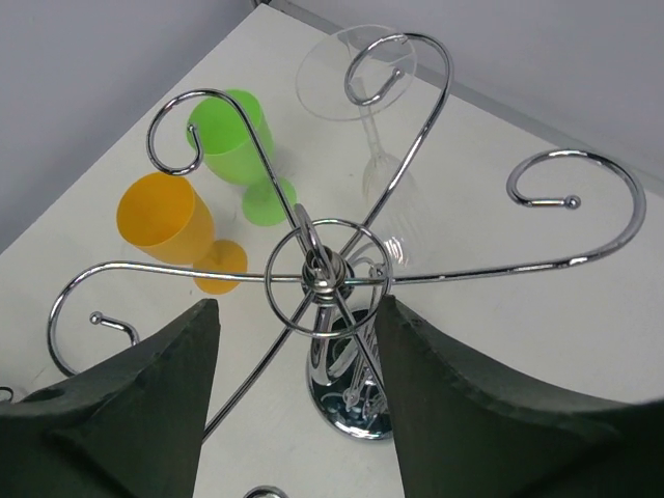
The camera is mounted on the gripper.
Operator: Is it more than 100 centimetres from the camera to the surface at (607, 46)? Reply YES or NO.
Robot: NO.
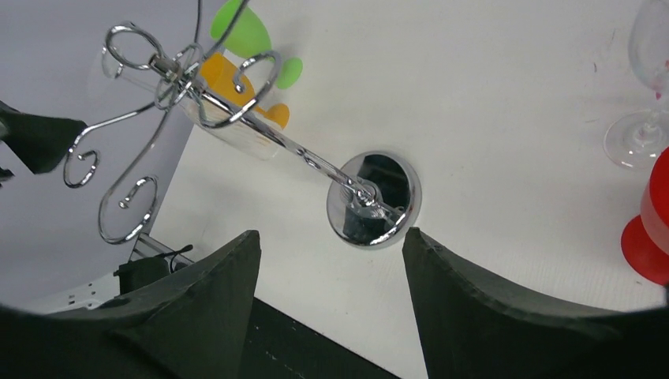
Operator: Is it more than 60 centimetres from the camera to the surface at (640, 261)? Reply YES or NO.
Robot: NO.
